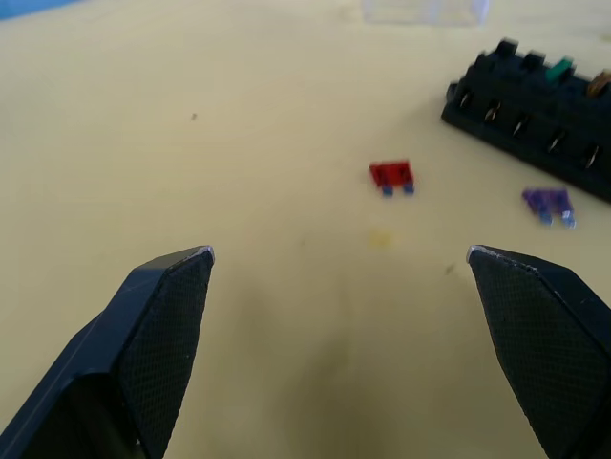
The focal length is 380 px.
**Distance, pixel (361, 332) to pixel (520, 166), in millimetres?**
122 mm

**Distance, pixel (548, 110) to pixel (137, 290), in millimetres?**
185 mm

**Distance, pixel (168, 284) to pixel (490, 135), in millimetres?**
175 mm

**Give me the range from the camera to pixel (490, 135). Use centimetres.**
18.7 cm

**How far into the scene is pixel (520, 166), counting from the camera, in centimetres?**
18.2 cm

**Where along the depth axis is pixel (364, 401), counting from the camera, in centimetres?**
10.4 cm

